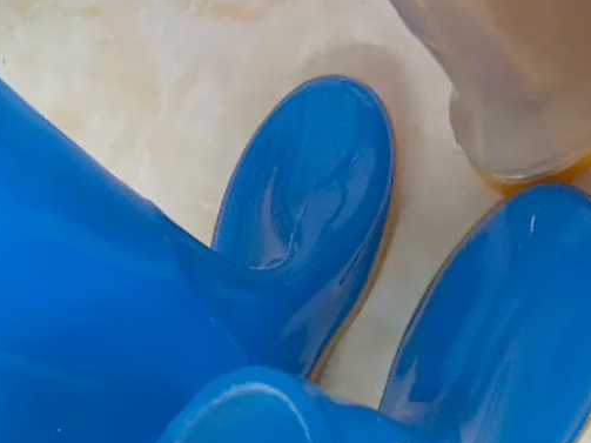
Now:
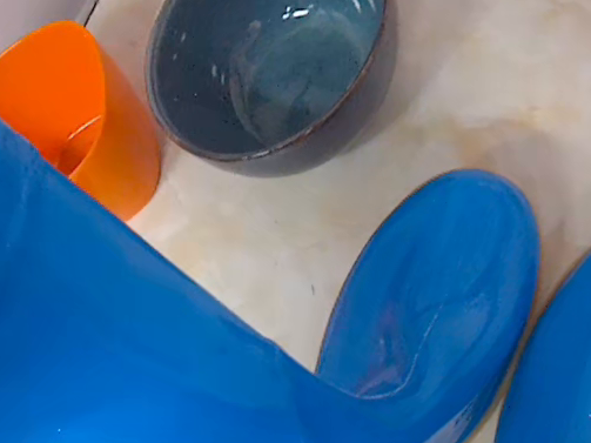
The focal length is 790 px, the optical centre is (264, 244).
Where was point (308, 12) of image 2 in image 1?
out of view
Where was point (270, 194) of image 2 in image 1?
out of view
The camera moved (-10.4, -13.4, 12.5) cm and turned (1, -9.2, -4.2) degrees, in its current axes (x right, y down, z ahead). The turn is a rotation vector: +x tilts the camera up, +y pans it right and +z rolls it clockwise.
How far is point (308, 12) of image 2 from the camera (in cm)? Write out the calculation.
Match in image 1: out of view, so can't triangulate
Depth by eye ≈ 45.9 cm
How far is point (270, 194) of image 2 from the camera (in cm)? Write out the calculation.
Match in image 1: out of view, so can't triangulate
Depth by eye ≈ 45.5 cm
